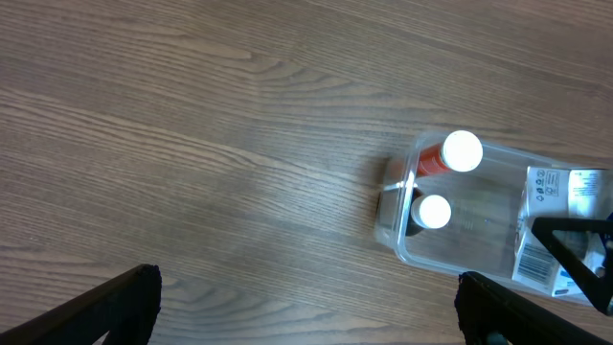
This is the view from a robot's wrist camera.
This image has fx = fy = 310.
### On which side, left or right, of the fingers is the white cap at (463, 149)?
Right.

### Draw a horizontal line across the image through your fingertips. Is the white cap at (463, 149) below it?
No.

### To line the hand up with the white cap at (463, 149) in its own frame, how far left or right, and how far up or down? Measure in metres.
0.13 m to the right; 0.02 m down.

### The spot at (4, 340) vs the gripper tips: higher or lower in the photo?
Lower.

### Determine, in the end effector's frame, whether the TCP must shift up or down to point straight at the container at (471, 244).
Down.

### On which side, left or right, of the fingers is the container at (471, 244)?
Right.

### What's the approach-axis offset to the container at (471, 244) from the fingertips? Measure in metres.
0.25 m.

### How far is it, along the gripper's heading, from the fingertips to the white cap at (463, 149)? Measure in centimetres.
17 cm.

